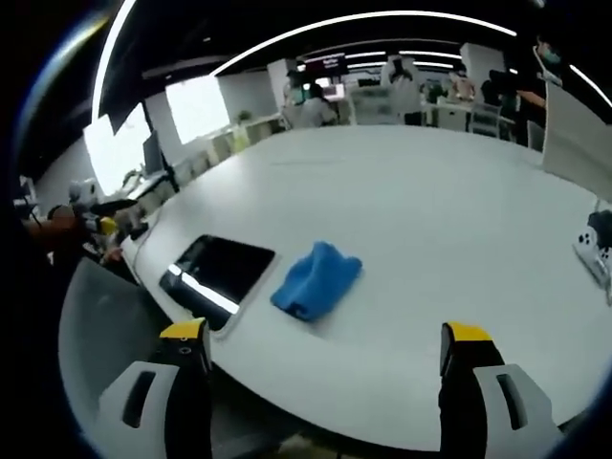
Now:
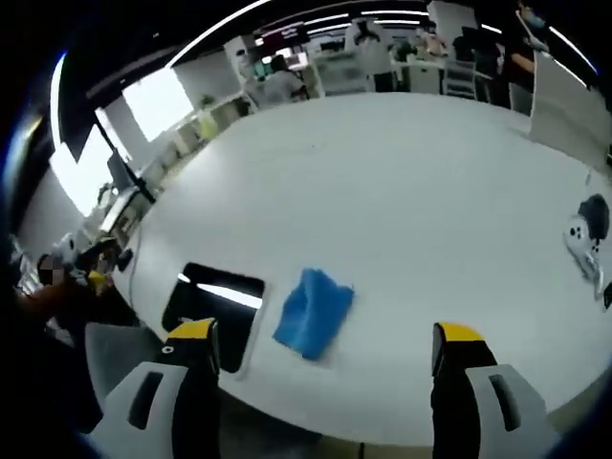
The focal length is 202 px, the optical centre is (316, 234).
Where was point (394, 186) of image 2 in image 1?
[409, 192]
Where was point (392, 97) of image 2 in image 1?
[418, 129]
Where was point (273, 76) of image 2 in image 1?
[309, 103]
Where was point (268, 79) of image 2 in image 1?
[304, 105]
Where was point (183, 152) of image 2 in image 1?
[212, 162]
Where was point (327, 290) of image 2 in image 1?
[334, 259]
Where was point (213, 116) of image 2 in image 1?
[248, 133]
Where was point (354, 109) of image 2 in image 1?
[380, 136]
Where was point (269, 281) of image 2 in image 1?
[279, 252]
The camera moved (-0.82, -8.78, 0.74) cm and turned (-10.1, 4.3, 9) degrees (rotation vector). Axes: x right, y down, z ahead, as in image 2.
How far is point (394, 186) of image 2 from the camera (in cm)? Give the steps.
Match in image 1: (409, 192)
Lens distortion: too large to triangulate
Estimated depth ≈ 36.5 cm
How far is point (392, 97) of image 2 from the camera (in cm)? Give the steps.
Match in image 1: (418, 129)
Lens distortion: too large to triangulate
Estimated depth ≈ 72.7 cm
